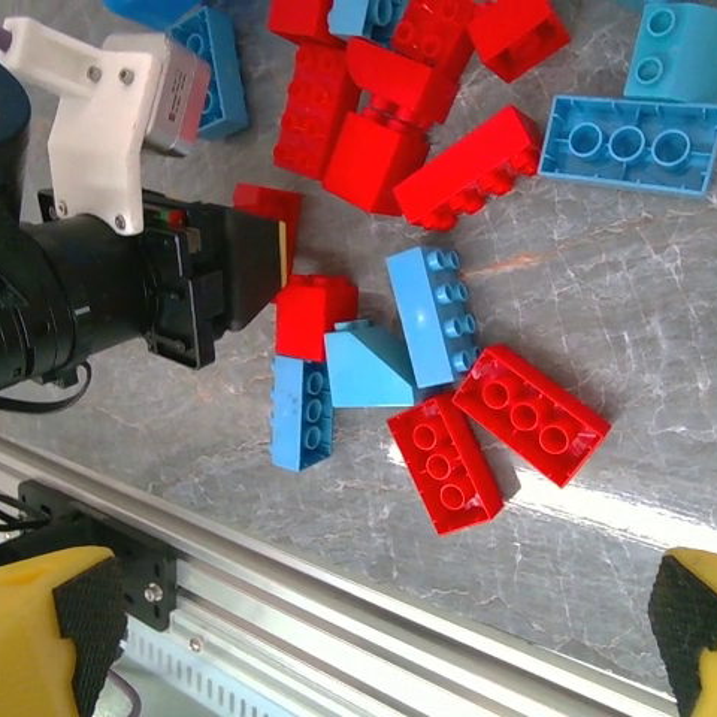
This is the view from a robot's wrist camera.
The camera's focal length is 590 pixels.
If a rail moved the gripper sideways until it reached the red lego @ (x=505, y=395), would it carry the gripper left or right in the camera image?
Right
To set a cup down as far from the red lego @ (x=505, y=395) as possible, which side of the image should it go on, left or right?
Left
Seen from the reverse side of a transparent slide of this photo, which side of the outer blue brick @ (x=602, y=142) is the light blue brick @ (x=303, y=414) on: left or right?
Right
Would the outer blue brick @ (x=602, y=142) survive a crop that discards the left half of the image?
Yes
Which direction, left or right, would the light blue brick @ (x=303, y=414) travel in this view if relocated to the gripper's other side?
Right
